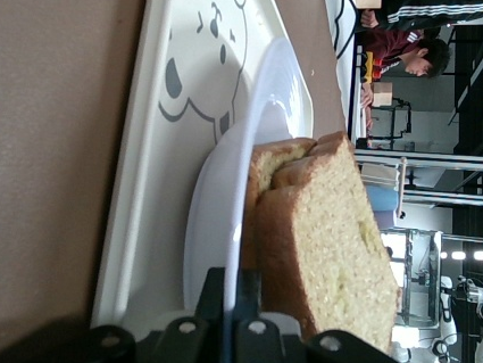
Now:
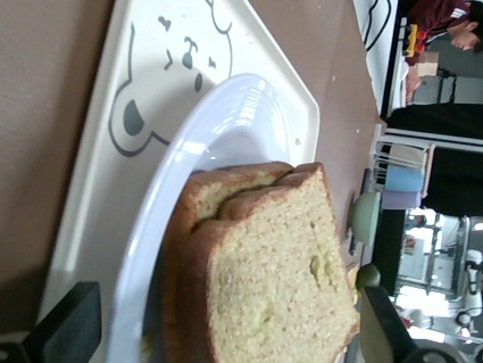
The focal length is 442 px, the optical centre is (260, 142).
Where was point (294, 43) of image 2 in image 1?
[281, 8]
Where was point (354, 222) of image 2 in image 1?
hidden
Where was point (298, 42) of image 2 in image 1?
[284, 8]
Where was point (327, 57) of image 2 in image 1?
[308, 44]
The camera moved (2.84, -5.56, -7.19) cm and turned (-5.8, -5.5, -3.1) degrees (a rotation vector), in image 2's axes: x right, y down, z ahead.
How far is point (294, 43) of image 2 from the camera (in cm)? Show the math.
In image 1: (281, 8)
Lens distortion: small
With the camera's turn undone = (281, 8) rotated by (5.8, 5.5, 3.1) degrees = (334, -42)
Disparity in y = -42 - 43 = -85 px
Pixels from centre = -42 - 142 = -184 px
Depth = (focal length * move down - pixels from centre * move ahead) / disparity = (442 * (-5.56) - (-184) * (-7.19)) / (-85) = (-2457.52 - 1322.96) / (-85) = -3780.48 / (-85) = 44.5 cm
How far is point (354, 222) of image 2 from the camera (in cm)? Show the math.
In image 1: hidden, so can't triangulate
Depth by eye ~ 107.7 cm
